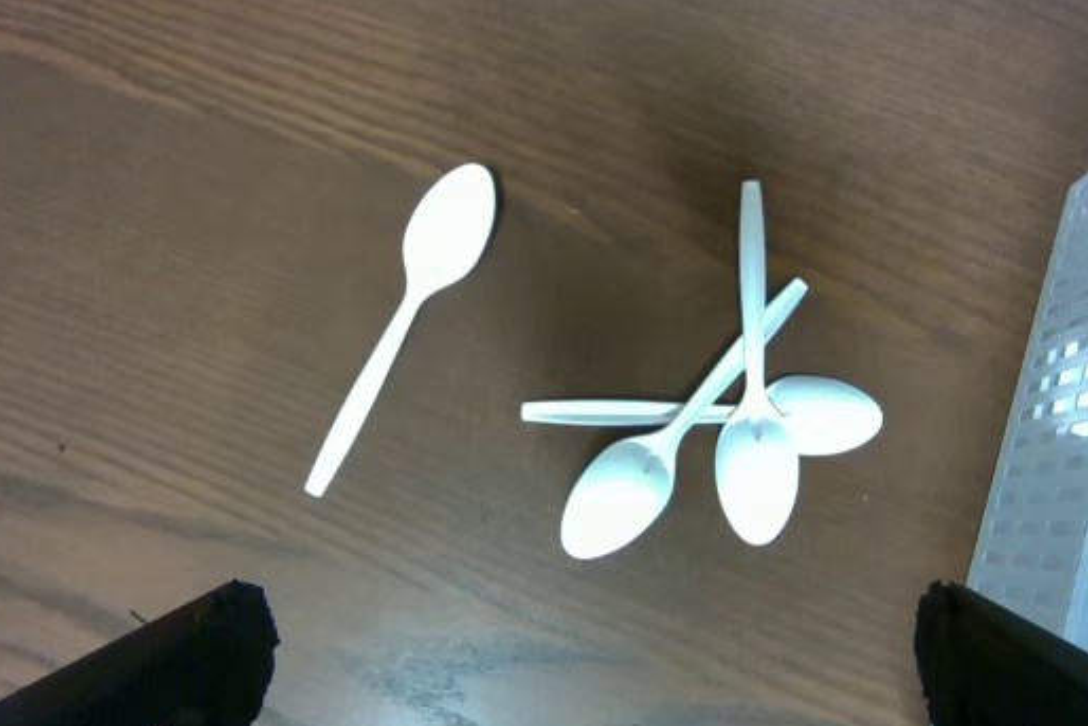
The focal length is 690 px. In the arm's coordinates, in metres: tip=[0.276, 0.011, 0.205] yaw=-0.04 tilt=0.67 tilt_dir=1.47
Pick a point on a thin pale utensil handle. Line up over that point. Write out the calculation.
Thin pale utensil handle: pixel (786, 301)
Spot straight below the gripper: (558, 555)
Gap right in the picture: about 0.106 m
Gap up in the picture: about 0.119 m
Picture right, in the arm's axes = (cos(yaw), sin(yaw)) = (cos(-0.04), sin(-0.04)) = (0.999, -0.040)
Picture up, in the arm's axes = (-sin(yaw), cos(yaw)) = (0.040, 0.999)
Move = gap right * picture right + gap up * picture up = 0.106 * (0.999, -0.040) + 0.119 * (0.040, 0.999) = (0.111, 0.115) m
Goal = tip + move = (0.276, 0.011) + (0.111, 0.115) = (0.387, 0.126) m
Distance to move = sqrt(0.111^2 + 0.115^2) = 0.160 m
Lined up to begin with (within 0.02 m)? 0.160 >= 0.02, so no
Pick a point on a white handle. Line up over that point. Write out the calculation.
White handle: pixel (354, 411)
Spot straight below the gripper: (558, 555)
Gap right in the picture: about -0.096 m
Gap up in the picture: about 0.063 m
Picture right, in the arm's axes = (cos(yaw), sin(yaw)) = (cos(-0.04), sin(-0.04)) = (0.999, -0.040)
Picture up, in the arm's axes = (-sin(yaw), cos(yaw)) = (0.040, 0.999)
Move = gap right * picture right + gap up * picture up = -0.096 * (0.999, -0.040) + 0.063 * (0.040, 0.999) = (-0.093, 0.067) m
Goal = tip + move = (0.276, 0.011) + (-0.093, 0.067) = (0.183, 0.078) m
Distance to move = sqrt((-0.093)^2 + 0.067^2) = 0.115 m
Lined up to begin with (within 0.02 m)? 0.115 >= 0.02, so no
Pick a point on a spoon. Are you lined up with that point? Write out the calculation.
Spoon: pixel (447, 231)
Spot straight below the gripper: (558, 555)
Gap right in the picture: about -0.056 m
Gap up in the picture: about 0.147 m
Picture right, in the arm's axes = (cos(yaw), sin(yaw)) = (cos(-0.04), sin(-0.04)) = (0.999, -0.040)
Picture up, in the arm's axes = (-sin(yaw), cos(yaw)) = (0.040, 0.999)
Move = gap right * picture right + gap up * picture up = -0.056 * (0.999, -0.040) + 0.147 * (0.040, 0.999) = (-0.050, 0.149) m
Goal = tip + move = (0.276, 0.011) + (-0.050, 0.149) = (0.226, 0.160) m
Distance to move = sqrt((-0.050)^2 + 0.149^2) = 0.157 m
Lined up (within 0.02 m)? 0.157 >= 0.02, so no
